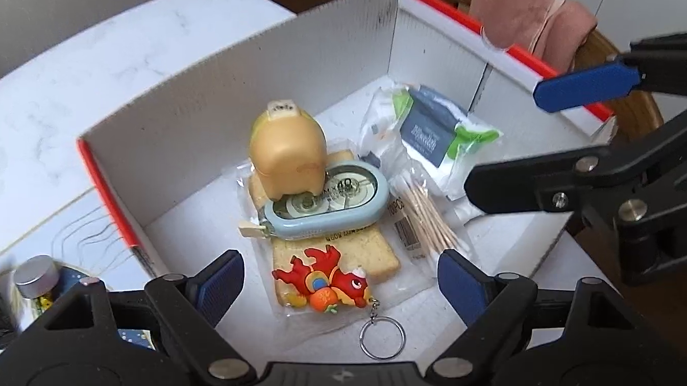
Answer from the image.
Suppose the box at <223, 80> gets flicked horizontally so it leaves the picture as soon as possible. Does it go left or right?
a: right
b: left
Answer: b
Shove the tan figurine away from the wipes pouch: does it go right or left in this picture?
a: left
b: right
Answer: a
Suppose the robot wants the box at <223, 80> to leave its view as fast as possible. Should it rotate the camera left or right?
a: left
b: right
Answer: b
A person stands opposite the camera, facing it. Is 'reach right from the tan figurine' the right advice for getting the cotton swab pack?
a: no
b: yes
Answer: a
